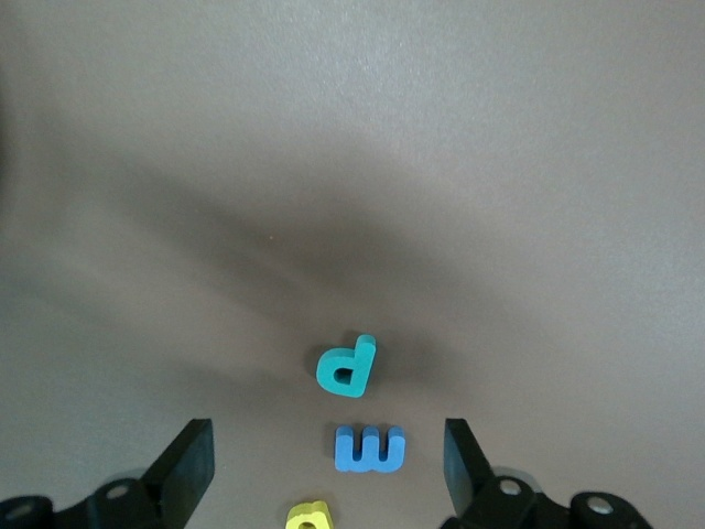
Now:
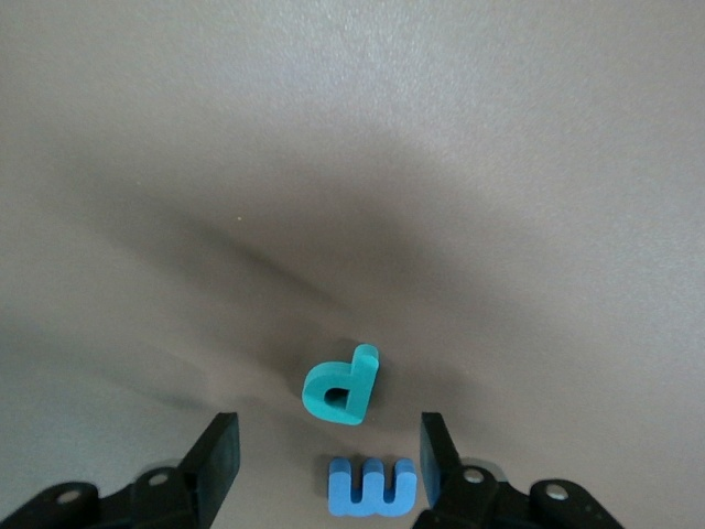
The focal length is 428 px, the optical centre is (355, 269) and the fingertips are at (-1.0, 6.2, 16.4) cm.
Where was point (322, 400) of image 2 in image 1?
[331, 377]
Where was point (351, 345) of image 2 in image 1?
[355, 334]
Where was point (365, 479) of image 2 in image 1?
[364, 442]
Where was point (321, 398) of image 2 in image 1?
[330, 375]
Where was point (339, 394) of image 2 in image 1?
[345, 372]
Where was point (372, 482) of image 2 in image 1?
[370, 444]
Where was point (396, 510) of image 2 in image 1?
[388, 467]
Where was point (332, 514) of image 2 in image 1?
[338, 470]
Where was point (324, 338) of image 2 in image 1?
[333, 329]
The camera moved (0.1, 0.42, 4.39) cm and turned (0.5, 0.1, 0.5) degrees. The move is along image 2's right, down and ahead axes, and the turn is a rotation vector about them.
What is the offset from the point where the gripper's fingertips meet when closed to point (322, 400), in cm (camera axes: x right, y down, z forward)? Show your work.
Match in image 1: (331, 377)
Lens distortion: small
Without the rotation = (331, 377) rotated by (-0.5, -0.1, -0.5) degrees = (331, 381)
Parallax in y = 381 − 400 = -19 px
Pixels from centre = 381 − 269 = 112 px
Depth = (focal length × move down − pixels from centre × move ahead) ÷ parallax = (428 × 0.42 − 112 × 4.39) ÷ (-19) = (179.76 − 491.68) ÷ (-19) = -311.92 ÷ (-19) = 16.4 cm
Right of the camera = (x − centre x) × depth ÷ focal length = (322 − 355) × 16.4 ÷ 428 = -1.3 cm
Down from the camera = (y − centre y) × depth ÷ focal length = (400 − 269) × 16.4 ÷ 428 = 5.0 cm
From the fingertips = (right, down, depth) − fingertips = (-1.3, 5.0, 16.4) − (-1.0, 6.2, 16.4) = (-0.3, -1.2, 0.0) cm
If I closed now, would that point be between the fingertips? maybe
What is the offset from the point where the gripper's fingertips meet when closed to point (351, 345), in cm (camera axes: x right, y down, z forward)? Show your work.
Match in image 1: (355, 334)
Lens distortion: small
Without the rotation = (355, 334) rotated by (-0.5, -0.1, -0.5) degrees = (355, 338)
Parallax in y = 338 − 345 = -7 px, too small to triangulate
Depth ≈ 16.2 cm
Right of the camera = (x − centre x) × depth ÷ focal length = (351 − 355) × 16.2 ÷ 428 = -0.2 cm
Down from the camera = (y − centre y) × depth ÷ focal length = (345 − 269) × 16.2 ÷ 428 = 2.9 cm
From the fingertips = (right, down, depth) − fingertips = (-0.2, 2.9, 16.2) − (-1.0, 6.2, 16.4) = (0.8, -3.3, -0.2) cm
If I closed now, would that point be between the fingertips? no
